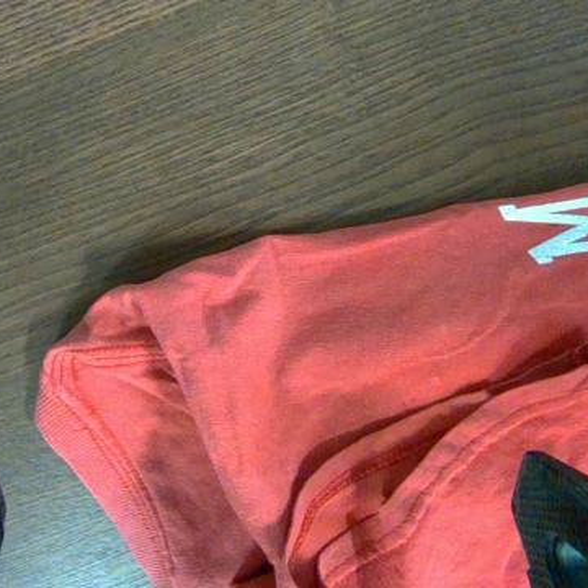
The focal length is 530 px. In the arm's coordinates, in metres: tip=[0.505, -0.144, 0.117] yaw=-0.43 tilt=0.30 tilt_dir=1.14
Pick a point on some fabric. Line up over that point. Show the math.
Fabric: pixel (302, 394)
Going straight down, the gripper lands at: (260, 345)
Offset right in the picture ≈ 0.016 m
Offset up in the picture ≈ -0.021 m
Picture right, in the arm's axes = (cos(yaw), sin(yaw)) = (cos(-0.43), sin(-0.43)) = (0.909, -0.417)
Picture up, in the arm's axes = (-sin(yaw), cos(yaw)) = (0.417, 0.909)
Move = offset right × picture right + offset up × picture up = 0.016 × (0.909, -0.417) + (-0.021) × (0.417, 0.909) = (0.006, -0.026) m
New position = tip + move = (0.505, -0.144) + (0.006, -0.026) = (0.511, -0.170) m
Distance to move = √(0.006² + (-0.026)²) = 0.027 m
Lined up before the move (within 0.02 m)? 0.027 ≥ 0.02, so no
